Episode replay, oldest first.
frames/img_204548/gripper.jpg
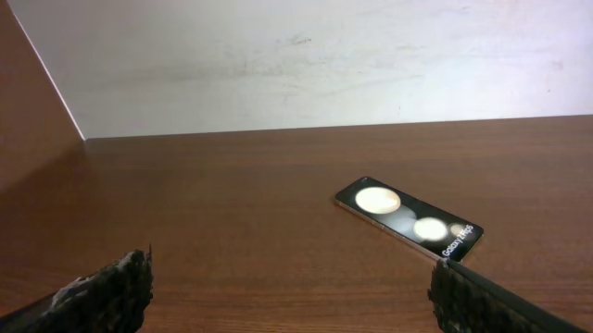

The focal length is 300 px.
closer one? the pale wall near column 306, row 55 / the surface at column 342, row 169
the surface at column 342, row 169
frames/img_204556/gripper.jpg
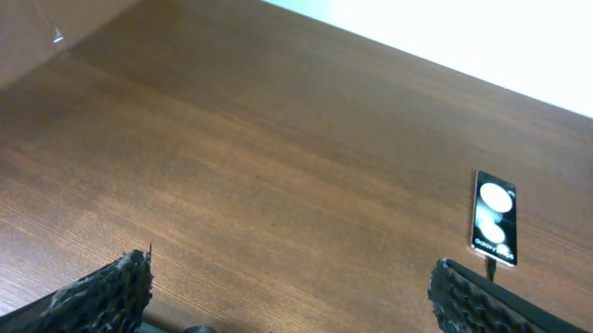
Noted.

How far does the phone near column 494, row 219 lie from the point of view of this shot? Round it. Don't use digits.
twenty inches
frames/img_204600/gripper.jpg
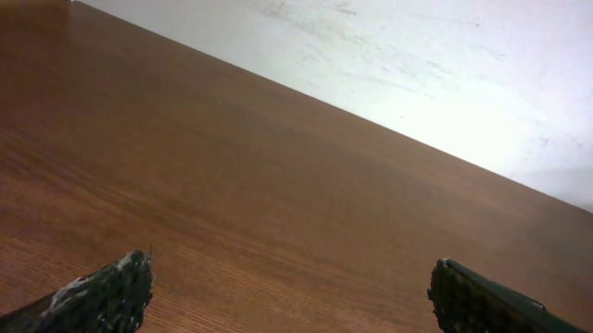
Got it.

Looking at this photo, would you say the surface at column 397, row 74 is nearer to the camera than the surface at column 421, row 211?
no
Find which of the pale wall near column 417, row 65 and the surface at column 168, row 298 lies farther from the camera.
the pale wall near column 417, row 65
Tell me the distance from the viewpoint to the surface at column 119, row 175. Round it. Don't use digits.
twelve inches
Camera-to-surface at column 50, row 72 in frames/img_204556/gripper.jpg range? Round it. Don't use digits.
twenty inches
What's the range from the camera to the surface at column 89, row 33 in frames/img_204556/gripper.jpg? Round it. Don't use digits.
twenty-three inches
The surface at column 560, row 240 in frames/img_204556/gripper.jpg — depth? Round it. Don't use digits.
twenty inches
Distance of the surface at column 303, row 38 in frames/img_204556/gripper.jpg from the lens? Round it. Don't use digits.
twenty-eight inches
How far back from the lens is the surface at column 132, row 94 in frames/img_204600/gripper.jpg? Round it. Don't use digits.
seventeen inches
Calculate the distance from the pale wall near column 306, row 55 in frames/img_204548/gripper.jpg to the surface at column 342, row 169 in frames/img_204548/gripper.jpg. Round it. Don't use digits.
nine inches
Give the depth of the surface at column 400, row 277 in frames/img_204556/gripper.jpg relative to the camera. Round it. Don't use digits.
sixteen inches
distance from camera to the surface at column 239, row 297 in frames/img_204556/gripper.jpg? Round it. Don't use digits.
fifteen inches
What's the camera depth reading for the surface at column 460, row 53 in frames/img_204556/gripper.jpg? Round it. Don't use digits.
twenty-nine inches
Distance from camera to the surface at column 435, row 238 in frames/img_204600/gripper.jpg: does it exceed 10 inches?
yes
